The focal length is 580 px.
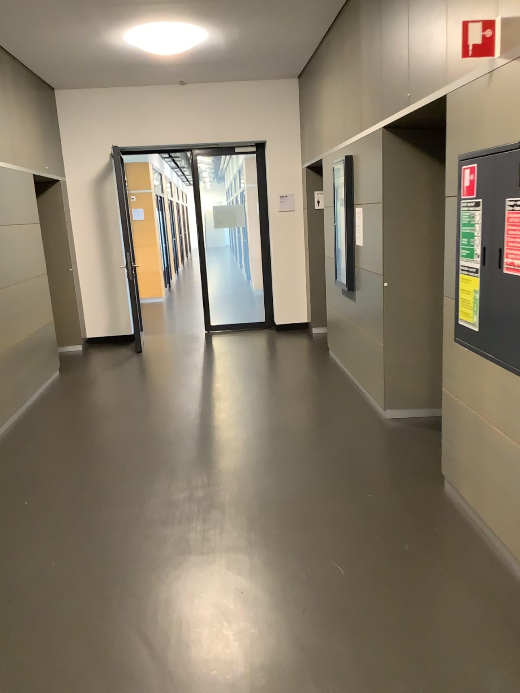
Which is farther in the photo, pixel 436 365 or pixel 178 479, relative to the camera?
pixel 436 365

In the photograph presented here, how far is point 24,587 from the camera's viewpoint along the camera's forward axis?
2.56 m

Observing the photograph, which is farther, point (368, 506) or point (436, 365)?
point (436, 365)

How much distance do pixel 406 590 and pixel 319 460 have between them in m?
1.33

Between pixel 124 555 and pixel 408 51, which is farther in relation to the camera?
pixel 408 51

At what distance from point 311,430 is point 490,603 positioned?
6.58ft

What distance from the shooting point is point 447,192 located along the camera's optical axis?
2.70 m

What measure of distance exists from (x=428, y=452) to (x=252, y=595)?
1.75 metres

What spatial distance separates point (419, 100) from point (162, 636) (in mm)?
2781

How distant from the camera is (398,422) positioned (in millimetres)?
4262

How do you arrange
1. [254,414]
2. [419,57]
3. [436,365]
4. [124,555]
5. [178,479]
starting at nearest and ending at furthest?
[124,555]
[419,57]
[178,479]
[436,365]
[254,414]

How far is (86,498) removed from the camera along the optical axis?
334cm

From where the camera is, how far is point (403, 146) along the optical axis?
3.92 meters

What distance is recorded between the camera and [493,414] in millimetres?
2559

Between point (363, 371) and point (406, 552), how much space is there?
2.26m

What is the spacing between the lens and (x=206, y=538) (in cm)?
286

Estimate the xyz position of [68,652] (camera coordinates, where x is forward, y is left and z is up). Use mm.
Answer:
(2162, 716, -1175)

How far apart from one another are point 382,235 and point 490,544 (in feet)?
7.24

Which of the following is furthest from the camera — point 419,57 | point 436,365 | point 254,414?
point 254,414

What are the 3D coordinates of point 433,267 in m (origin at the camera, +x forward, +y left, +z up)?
(4.12, -1.25, 0.51)

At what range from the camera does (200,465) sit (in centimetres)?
369

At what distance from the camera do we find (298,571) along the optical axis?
8.40 ft

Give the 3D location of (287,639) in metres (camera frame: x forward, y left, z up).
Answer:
(2.17, -0.11, -1.13)
